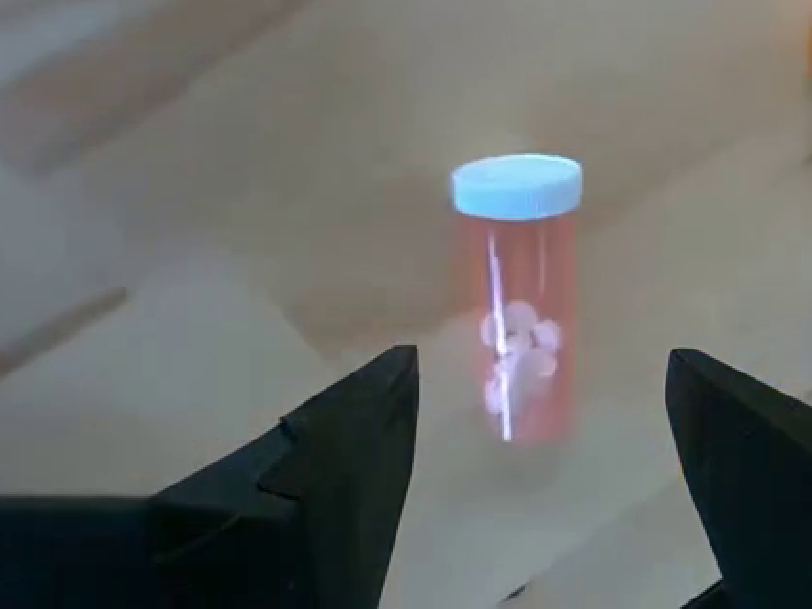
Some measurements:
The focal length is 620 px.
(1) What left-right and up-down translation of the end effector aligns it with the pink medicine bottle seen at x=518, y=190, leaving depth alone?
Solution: left: 0.6 cm and up: 2.7 cm
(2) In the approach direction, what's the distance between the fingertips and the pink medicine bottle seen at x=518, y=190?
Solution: 2.9 cm
